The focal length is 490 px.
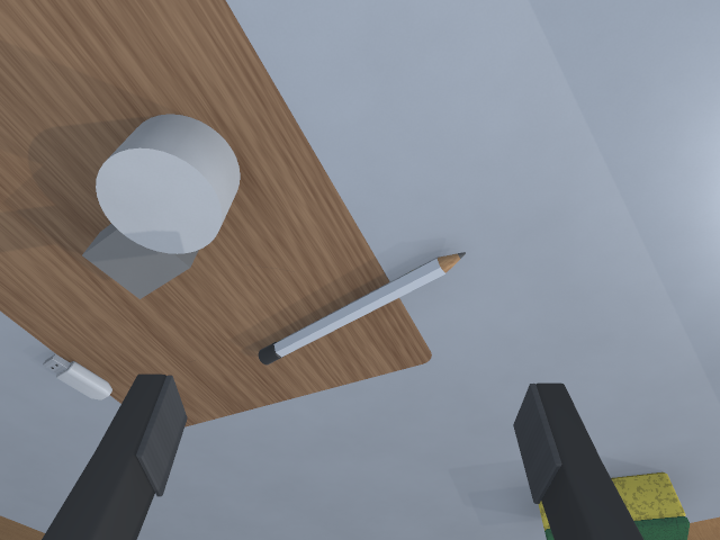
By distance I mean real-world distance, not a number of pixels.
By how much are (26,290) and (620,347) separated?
1.187ft

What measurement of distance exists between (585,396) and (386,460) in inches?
6.45

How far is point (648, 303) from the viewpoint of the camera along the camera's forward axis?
0.276 m

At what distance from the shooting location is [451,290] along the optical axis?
0.908ft

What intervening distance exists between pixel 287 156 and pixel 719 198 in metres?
0.205

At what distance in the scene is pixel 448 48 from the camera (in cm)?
19.4

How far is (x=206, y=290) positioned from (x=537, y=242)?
7.34 inches

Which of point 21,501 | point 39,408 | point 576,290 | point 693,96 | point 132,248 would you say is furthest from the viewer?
point 21,501

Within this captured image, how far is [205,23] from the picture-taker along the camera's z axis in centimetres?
19.2

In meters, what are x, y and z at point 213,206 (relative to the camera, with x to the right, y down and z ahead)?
(-0.062, -0.027, 0.207)

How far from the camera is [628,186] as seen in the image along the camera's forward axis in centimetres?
22.9

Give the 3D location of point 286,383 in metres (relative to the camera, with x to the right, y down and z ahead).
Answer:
(-0.051, 0.078, 0.338)

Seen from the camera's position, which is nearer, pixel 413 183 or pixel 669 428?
pixel 413 183

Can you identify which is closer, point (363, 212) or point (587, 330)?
point (363, 212)

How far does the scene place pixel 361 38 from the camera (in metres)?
0.193

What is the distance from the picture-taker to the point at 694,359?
0.304m

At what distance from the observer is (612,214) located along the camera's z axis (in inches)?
9.43

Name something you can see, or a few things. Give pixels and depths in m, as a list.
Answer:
- pencil (360,307): 0.275 m
- block (135,262): 0.246 m
- cylinder (169,185): 0.201 m
- USB stick (79,377): 0.330 m
